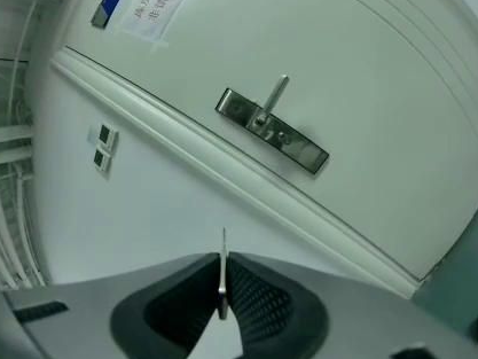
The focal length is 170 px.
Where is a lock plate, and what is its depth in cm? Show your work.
Location: (235, 107)
Edge pixels: (221, 97), (322, 163)
Size in the image = sqrt((322 - 221)^2 + (163 - 97)^2) = 121 px
True size ≈ 32.7 cm
Depth = focal length * true size / size in the image = 170 * 32.7 / 121 = 45.9 cm
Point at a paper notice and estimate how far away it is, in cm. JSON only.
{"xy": [146, 16], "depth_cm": 44.2}
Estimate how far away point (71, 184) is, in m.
0.733
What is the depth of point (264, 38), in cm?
39.3
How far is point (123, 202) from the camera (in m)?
0.650
